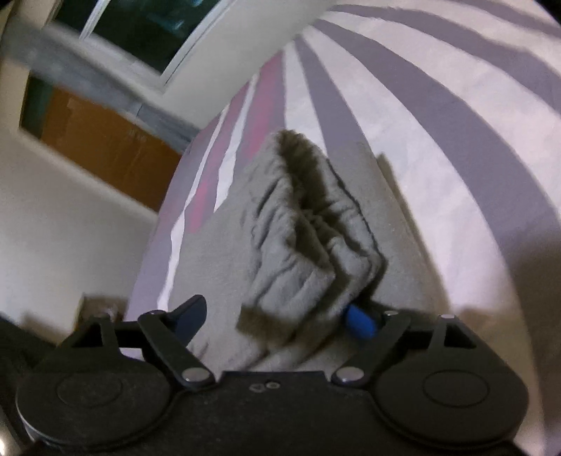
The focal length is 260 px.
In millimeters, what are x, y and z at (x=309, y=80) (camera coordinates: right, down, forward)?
(74, -325, 445)

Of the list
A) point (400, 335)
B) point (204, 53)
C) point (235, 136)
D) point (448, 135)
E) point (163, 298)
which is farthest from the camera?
point (204, 53)

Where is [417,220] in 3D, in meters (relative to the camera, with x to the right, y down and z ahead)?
(0.101, -0.015, 0.160)

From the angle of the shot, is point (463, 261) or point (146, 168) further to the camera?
point (146, 168)

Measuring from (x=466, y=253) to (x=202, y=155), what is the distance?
2.921ft

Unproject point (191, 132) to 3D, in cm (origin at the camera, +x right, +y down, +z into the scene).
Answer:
(-61.2, -82.5, 177.0)

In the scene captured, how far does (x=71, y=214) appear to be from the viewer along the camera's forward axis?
185.0cm

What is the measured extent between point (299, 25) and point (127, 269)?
7.865 ft

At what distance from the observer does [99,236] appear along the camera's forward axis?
78.94 inches

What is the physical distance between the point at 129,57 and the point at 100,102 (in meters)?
0.405

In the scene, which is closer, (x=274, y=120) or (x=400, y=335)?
(x=400, y=335)

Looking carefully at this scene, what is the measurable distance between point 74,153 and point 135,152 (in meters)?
0.731

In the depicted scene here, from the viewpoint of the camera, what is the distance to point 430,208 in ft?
0.512

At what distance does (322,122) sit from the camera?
12.81 inches

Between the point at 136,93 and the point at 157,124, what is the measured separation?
1.122 ft

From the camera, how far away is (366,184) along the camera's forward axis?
0.165m

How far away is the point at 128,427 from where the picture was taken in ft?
0.116

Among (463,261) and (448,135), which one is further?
(448,135)

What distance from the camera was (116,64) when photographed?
53.73 inches

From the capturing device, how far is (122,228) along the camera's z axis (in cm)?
223.2

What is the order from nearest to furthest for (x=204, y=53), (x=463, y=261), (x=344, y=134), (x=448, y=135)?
1. (x=463, y=261)
2. (x=448, y=135)
3. (x=344, y=134)
4. (x=204, y=53)

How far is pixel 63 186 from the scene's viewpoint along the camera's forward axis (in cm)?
186.5

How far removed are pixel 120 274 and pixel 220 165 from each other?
76.86 inches
